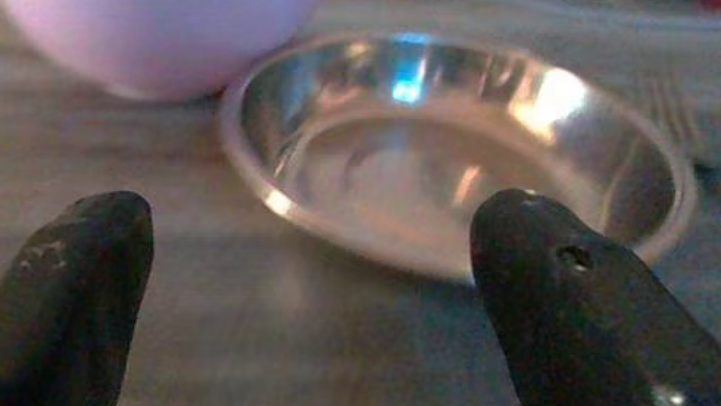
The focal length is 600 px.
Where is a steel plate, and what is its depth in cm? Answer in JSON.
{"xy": [458, 149], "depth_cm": 23.5}
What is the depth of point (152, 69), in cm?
22.5
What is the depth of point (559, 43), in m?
0.362
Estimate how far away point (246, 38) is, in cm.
21.8
